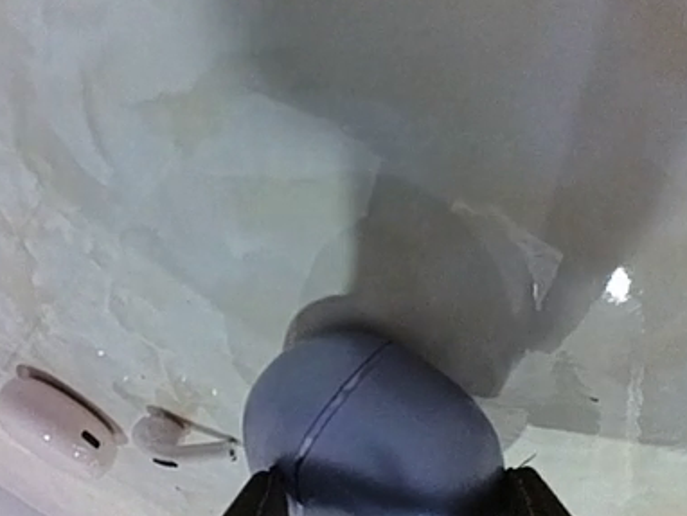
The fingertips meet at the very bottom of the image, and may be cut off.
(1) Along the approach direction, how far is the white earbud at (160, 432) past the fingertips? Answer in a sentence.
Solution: Only counting the approach direction, the white earbud at (160, 432) is forward of the fingertip plane by 0.054 m.
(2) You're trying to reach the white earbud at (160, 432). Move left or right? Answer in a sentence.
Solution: Horizontally, the white earbud at (160, 432) is offset from the gripper to the left.
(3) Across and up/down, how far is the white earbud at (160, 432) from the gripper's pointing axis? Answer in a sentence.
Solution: Aligning the claw with the white earbud at (160, 432) in gripper coordinates takes 0.067 m left and 0.046 m down.
